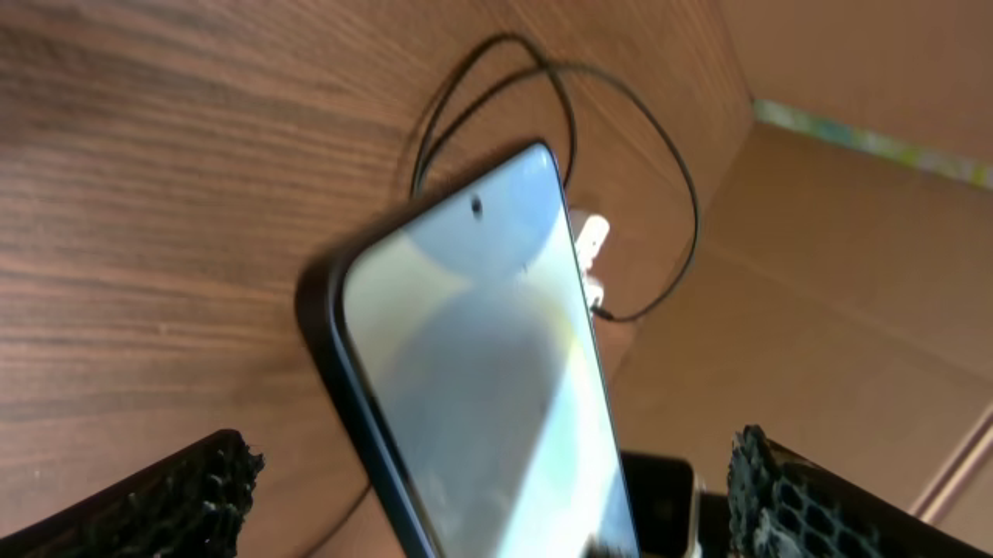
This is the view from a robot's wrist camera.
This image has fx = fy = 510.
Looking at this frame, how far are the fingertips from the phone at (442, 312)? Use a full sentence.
From the fingertips, the distance to the phone at (442, 312) comes to 0.033 m.
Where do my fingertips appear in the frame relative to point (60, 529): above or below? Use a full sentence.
The fingertips appear above point (60, 529) in the frame.
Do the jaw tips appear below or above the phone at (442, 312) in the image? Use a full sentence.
The jaw tips appear below the phone at (442, 312) in the image.
